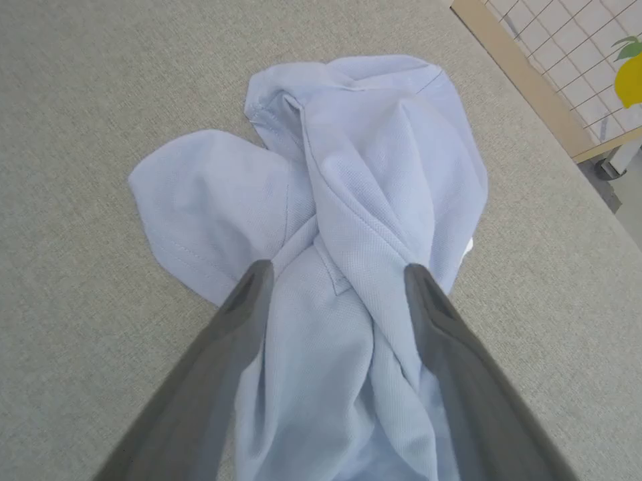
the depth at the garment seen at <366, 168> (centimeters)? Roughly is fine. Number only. 15
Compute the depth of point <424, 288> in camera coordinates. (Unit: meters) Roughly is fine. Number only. 0.09
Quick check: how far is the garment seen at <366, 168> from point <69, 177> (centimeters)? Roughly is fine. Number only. 18
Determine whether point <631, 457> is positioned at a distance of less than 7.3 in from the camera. no
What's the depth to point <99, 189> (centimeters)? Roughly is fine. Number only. 20
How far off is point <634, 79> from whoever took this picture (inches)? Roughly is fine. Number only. 22
